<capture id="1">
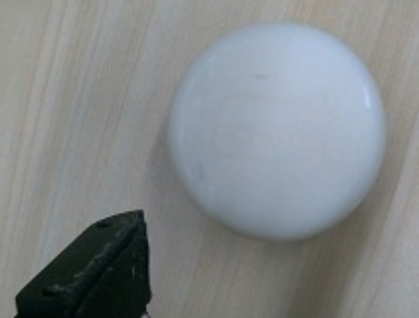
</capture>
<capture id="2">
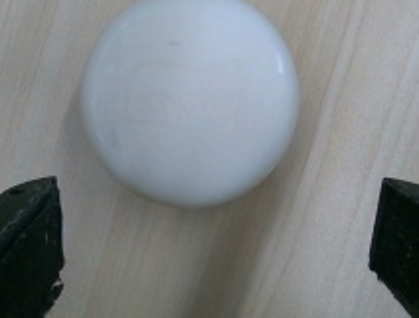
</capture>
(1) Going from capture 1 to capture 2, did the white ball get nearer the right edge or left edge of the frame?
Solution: left edge
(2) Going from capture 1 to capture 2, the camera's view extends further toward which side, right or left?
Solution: right
